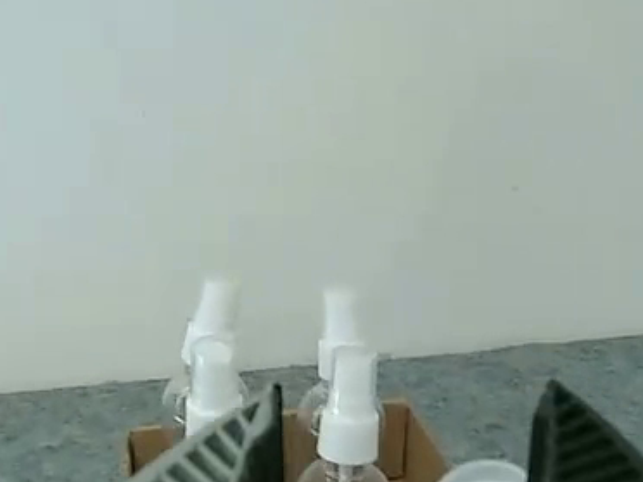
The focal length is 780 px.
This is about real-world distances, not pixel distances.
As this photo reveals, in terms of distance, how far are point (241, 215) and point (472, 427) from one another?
22.4cm

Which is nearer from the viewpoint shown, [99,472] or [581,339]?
[99,472]

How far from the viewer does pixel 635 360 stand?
2.042 feet

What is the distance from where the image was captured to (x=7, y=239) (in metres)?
0.534

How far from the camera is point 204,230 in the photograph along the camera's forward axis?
0.562 metres

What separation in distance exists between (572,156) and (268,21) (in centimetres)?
25.4

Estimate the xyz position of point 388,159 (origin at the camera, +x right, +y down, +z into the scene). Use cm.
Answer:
(4.9, -5.9, 57.1)

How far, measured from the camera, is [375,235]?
0.591 m

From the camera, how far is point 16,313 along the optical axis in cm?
55.5

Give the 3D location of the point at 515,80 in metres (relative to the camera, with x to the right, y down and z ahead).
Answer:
(0.141, -0.116, 0.563)

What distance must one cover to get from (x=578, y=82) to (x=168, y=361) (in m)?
0.369

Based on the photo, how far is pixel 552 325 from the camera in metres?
0.661

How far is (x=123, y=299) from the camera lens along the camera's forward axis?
1.869 ft

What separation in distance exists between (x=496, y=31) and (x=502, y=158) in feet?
0.306

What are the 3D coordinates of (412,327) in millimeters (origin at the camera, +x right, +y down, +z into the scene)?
(74, 71, 630)

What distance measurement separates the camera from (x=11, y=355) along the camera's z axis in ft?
1.859

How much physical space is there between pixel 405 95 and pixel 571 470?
479 mm

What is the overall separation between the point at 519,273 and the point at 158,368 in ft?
0.977

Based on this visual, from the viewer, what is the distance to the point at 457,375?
60.4 cm
